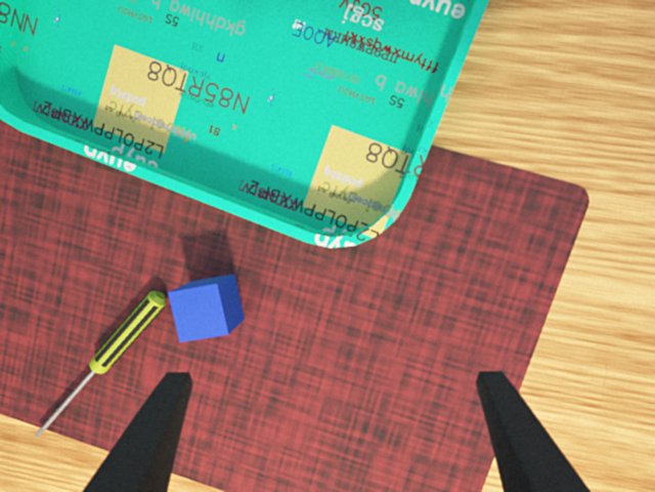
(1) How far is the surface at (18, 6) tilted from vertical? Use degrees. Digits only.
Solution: 0
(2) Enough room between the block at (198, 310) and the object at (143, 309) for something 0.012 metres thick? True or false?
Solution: true
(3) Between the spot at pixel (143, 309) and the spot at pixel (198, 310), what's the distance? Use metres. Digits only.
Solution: 0.050
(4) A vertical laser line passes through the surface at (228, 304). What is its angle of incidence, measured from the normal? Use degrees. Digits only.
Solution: 90
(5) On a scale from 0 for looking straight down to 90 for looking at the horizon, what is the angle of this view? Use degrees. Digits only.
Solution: 10
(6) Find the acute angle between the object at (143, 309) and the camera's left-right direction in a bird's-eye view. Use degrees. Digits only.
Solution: 47
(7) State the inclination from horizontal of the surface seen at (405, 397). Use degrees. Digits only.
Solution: 0
